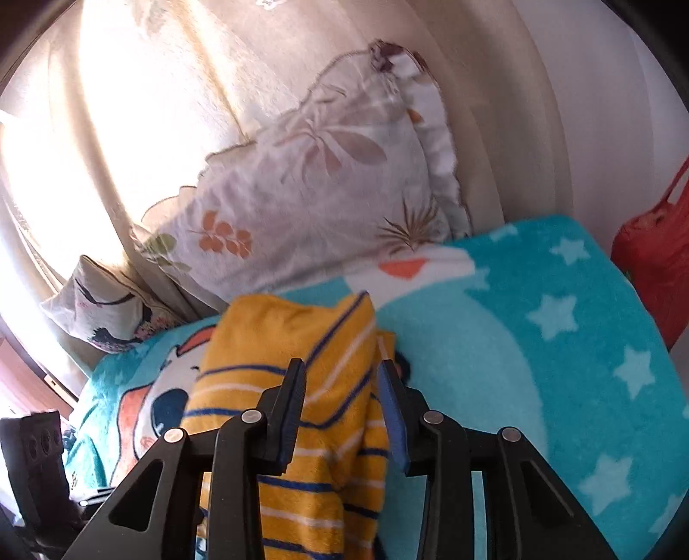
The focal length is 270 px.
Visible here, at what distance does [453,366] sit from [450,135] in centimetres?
23.2

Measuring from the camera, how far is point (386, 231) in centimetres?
31.2

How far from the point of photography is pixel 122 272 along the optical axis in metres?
0.405

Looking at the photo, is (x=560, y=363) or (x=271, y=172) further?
(x=271, y=172)

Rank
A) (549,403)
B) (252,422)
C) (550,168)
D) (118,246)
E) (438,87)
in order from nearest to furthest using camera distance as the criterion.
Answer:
1. (252,422)
2. (549,403)
3. (438,87)
4. (550,168)
5. (118,246)

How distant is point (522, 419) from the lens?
145mm

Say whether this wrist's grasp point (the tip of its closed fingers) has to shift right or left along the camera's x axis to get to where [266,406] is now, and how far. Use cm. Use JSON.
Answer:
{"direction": "left", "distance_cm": 2.7}

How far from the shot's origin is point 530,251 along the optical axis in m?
0.258

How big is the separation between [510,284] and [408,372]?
146mm

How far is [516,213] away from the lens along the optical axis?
0.301 m

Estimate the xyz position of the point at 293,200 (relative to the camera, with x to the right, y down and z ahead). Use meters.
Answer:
(-0.051, -0.105, 0.276)

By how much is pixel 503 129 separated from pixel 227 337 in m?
0.411

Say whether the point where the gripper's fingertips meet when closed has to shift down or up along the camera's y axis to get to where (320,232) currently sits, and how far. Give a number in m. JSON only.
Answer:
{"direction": "up", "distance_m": 0.111}

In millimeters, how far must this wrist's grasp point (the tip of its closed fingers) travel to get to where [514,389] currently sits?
144

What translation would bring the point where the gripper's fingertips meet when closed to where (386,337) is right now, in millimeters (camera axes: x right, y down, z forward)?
(42, 2, 114)

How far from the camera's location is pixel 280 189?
0.880ft

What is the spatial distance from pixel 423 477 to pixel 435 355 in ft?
0.347

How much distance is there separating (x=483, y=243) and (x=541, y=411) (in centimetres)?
22.3

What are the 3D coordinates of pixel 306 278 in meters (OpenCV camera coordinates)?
(-0.046, -0.024, 0.360)

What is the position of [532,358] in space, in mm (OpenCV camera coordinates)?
(161, 53, 176)

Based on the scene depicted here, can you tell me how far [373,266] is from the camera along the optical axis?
33.6 centimetres

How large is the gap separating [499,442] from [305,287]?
32.4 cm

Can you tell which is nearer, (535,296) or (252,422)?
(252,422)

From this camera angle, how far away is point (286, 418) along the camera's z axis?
78mm

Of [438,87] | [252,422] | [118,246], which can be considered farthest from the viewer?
[118,246]

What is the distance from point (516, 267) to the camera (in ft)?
0.827

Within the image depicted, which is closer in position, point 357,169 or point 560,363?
point 560,363
